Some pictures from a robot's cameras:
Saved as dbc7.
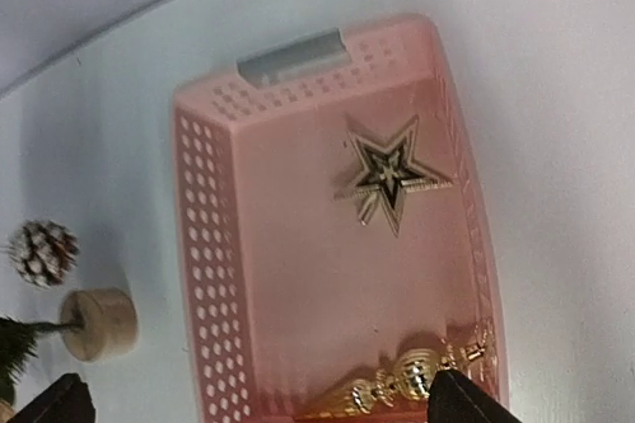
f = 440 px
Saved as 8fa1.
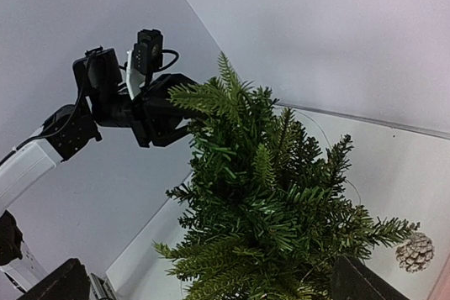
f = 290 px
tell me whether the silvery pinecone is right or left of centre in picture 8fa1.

right

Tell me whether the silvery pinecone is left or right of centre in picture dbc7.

left

